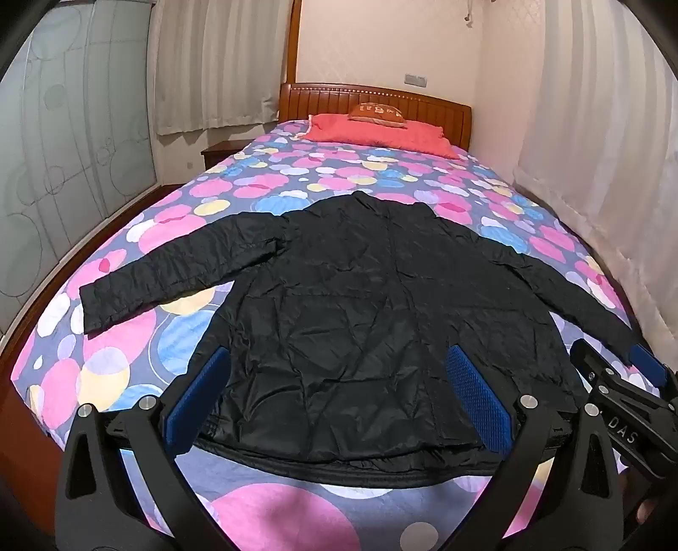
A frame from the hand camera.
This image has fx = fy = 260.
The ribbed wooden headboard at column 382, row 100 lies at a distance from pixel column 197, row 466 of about 81.8 in.
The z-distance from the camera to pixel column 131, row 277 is 13.5 in.
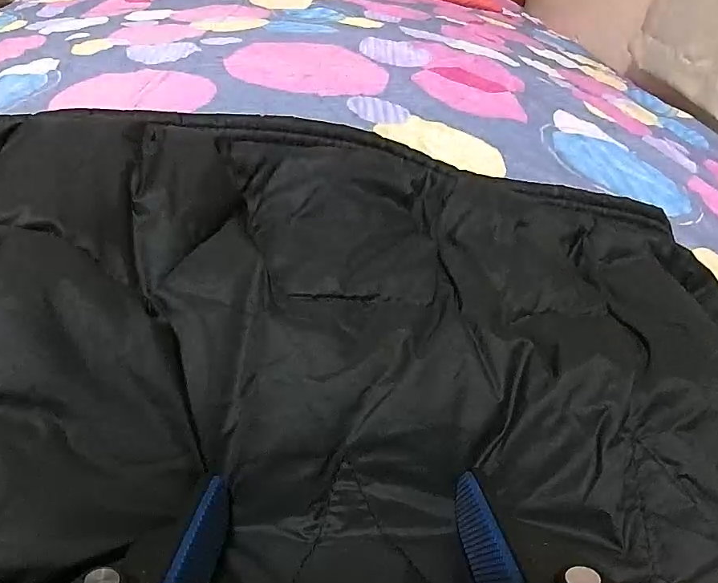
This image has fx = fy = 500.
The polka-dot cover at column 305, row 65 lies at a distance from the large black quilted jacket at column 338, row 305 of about 14.5 in.
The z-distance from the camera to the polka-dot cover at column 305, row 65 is 16.9 in.
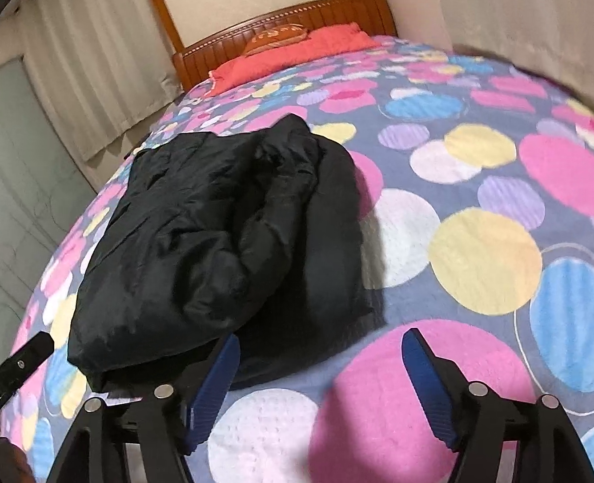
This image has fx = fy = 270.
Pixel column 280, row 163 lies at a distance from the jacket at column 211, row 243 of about 5.6 in.
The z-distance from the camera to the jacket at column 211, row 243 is 5.9 in.
